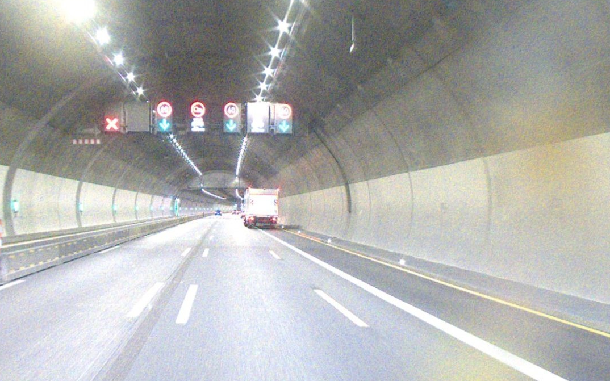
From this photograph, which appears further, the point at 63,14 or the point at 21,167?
the point at 21,167

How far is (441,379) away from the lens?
29.2 feet

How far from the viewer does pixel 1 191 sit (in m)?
39.0

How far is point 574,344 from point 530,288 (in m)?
8.47

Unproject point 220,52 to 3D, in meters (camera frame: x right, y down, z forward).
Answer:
(-3.67, -5.71, 39.68)

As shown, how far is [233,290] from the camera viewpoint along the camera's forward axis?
17.9m

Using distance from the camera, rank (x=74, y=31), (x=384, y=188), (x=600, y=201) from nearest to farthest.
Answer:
(x=600, y=201)
(x=74, y=31)
(x=384, y=188)

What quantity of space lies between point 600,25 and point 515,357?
23.7ft

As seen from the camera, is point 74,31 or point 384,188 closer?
point 74,31

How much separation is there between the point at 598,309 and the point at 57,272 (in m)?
12.1

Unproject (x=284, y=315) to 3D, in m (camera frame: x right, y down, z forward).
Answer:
(-0.31, 1.80, 13.85)

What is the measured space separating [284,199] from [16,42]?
169ft

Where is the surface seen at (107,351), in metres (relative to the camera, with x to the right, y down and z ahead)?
(-2.14, 1.66, 9.81)

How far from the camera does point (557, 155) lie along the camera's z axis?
65.5 feet

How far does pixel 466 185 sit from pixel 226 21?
11323mm

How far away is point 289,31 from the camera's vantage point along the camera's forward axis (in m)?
32.1

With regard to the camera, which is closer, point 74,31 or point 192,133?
point 74,31

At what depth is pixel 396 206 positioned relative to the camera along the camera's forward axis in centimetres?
3842

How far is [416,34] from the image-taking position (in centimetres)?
2385

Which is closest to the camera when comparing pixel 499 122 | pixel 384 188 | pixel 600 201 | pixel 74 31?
pixel 600 201

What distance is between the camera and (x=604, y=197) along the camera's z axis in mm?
17790

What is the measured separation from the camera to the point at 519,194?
22724 mm

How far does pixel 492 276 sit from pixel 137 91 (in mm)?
28602
